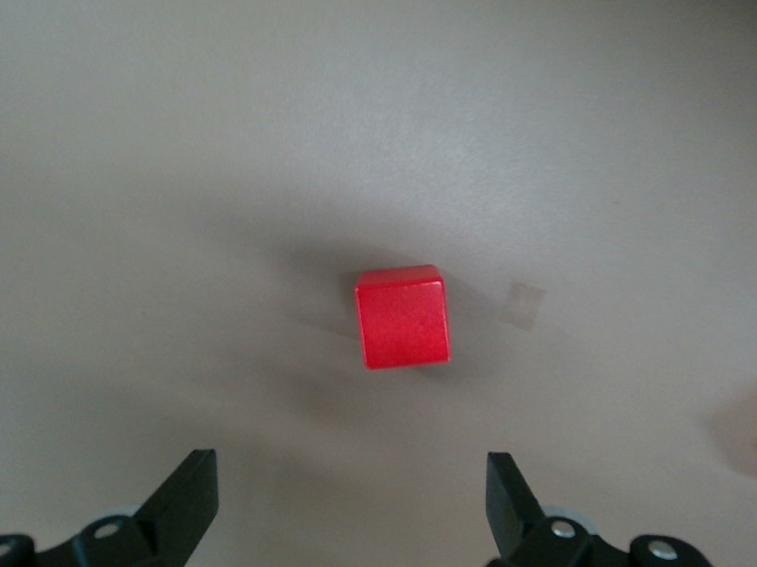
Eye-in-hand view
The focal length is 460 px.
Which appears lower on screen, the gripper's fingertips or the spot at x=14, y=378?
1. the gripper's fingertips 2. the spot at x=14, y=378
1.
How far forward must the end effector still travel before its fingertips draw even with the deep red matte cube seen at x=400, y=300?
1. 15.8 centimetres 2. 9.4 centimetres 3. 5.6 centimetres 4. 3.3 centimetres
2.
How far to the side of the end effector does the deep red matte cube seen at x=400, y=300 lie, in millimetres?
20 millimetres right
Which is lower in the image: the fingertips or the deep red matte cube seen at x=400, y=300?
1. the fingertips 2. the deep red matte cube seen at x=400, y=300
1.
